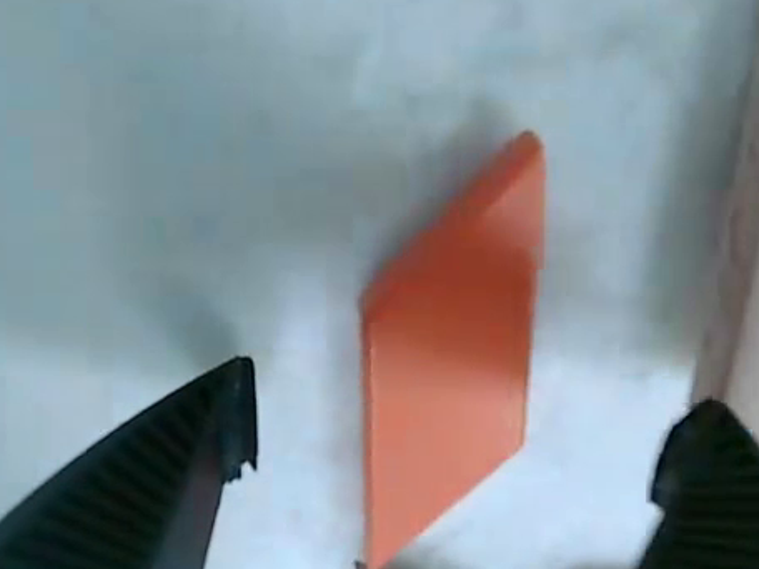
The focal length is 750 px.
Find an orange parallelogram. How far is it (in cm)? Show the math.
Position in the image: (448, 310)
Edges: (364, 342), (528, 359)
Span in the image = √((528 − 364)² + (359 − 342)²) = 165 px
True span ≈ 2.6 cm
Distance = focal length × true span ÷ span in the image = 750 × 2.6 ÷ 165 = 11.8 cm
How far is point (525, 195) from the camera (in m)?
0.105
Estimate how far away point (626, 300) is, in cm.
12.0
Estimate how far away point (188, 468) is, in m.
0.100
